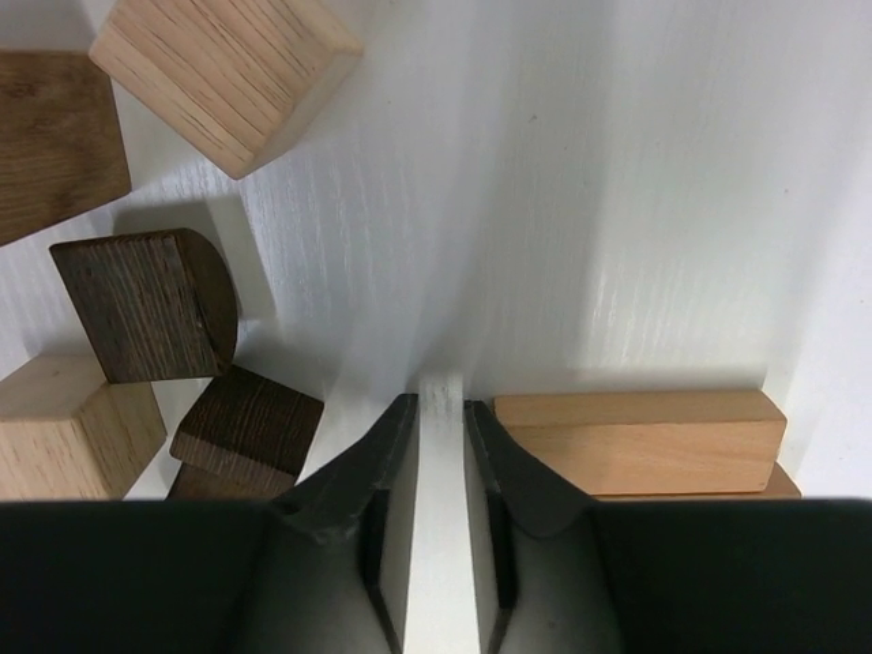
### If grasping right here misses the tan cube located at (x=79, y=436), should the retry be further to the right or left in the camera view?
left

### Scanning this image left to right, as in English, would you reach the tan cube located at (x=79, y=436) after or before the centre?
before

